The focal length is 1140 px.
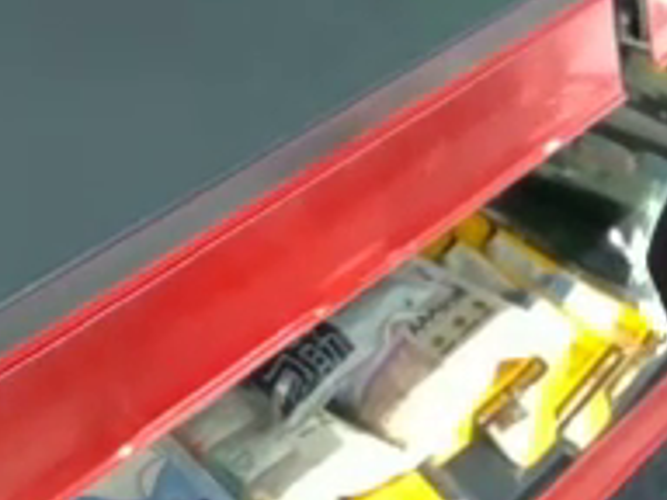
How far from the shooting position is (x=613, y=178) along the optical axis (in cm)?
88.9

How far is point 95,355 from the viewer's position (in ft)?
0.83

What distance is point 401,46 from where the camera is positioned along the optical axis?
1.085 feet

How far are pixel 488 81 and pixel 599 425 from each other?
0.47 metres

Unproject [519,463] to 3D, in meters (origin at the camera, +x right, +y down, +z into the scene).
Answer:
(0.114, 0.136, 0.747)

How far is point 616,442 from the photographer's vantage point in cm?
78.3

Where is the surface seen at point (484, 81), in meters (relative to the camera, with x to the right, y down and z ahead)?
(0.042, -0.049, 0.342)

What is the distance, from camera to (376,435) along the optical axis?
0.71 meters

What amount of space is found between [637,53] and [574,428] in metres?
0.41

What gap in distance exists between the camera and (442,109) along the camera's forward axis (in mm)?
329

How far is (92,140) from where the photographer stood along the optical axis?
0.29 metres

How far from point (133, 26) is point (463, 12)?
0.322 feet

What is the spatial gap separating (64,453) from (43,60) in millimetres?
120

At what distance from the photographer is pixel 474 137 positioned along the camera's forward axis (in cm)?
34.2

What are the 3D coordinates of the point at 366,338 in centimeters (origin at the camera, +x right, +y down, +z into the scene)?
(1.7, 5.4, 70.3)

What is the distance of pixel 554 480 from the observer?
74.8 centimetres

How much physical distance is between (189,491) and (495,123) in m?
0.37
